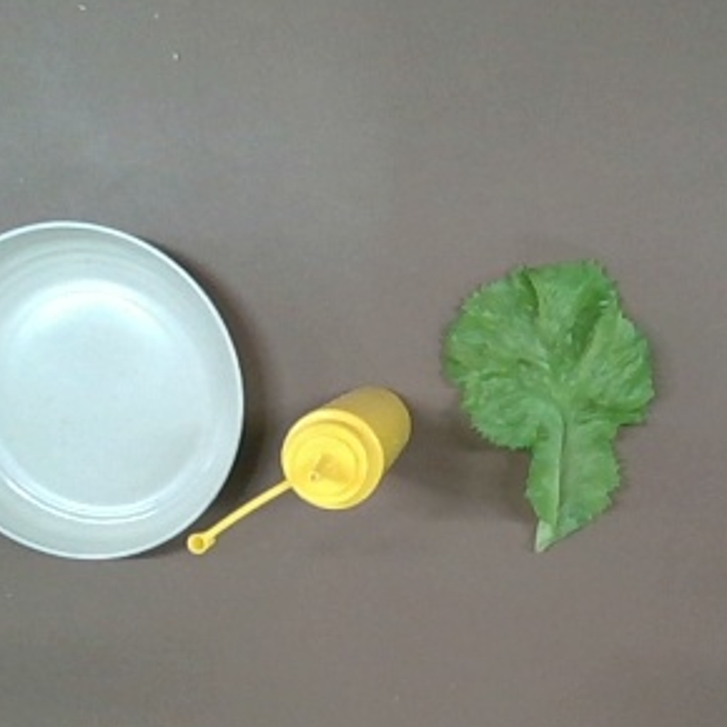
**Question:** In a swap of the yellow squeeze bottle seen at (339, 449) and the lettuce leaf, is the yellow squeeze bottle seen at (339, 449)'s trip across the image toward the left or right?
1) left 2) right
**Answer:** 2

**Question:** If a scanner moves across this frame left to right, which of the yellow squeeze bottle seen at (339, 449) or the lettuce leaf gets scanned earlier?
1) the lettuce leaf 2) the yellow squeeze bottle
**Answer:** 2

